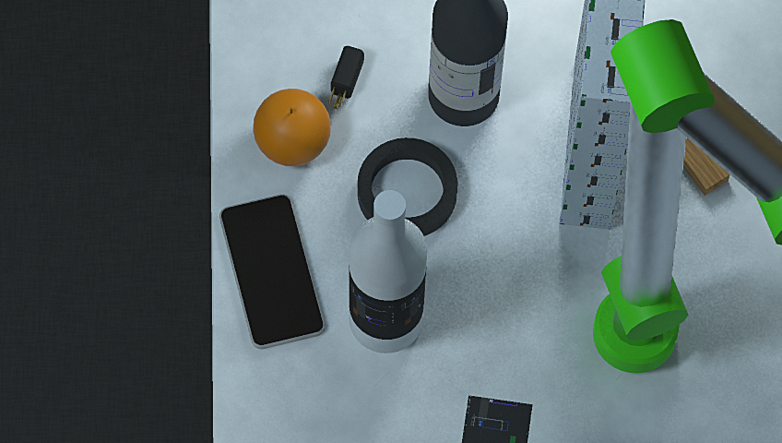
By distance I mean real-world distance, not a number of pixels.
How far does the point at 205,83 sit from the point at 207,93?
0.052 ft

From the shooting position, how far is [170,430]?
13.177 feet

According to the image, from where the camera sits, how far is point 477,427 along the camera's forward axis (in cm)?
286.9

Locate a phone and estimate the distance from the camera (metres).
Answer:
(272, 271), 3.154 metres

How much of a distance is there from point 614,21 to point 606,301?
0.333 meters

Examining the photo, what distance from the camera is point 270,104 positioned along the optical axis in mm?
3160

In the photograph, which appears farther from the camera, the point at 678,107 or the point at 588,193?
the point at 588,193

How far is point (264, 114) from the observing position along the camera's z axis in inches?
124.37

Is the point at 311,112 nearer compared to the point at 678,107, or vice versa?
the point at 678,107

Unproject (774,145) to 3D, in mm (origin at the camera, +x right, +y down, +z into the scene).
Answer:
(324, -64, 2585)

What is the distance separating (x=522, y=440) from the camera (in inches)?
112.80

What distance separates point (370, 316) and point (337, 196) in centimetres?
19.9

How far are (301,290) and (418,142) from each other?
20.1 cm

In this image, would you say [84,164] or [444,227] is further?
[84,164]

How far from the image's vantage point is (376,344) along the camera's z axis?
122.45 inches

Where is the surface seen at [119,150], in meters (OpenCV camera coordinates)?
(-0.371, -0.096, 4.169)

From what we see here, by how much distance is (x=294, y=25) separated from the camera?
10.733 ft

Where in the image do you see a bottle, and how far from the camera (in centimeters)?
(387, 277), 294.9 centimeters

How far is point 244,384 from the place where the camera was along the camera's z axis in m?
3.115
